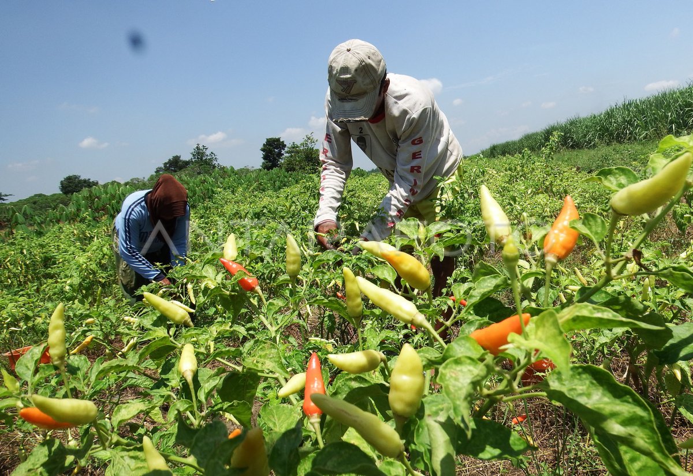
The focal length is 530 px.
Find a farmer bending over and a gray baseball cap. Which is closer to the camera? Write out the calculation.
Farmer bending over: pixel (386, 141), depth ≈ 196.1 cm
Gray baseball cap: pixel (354, 79), depth ≈ 169.0 cm
Compare the depths: 169.0 < 196.1
Closer: gray baseball cap
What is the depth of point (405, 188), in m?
1.806
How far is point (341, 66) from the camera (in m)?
1.670
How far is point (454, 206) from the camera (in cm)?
182.1
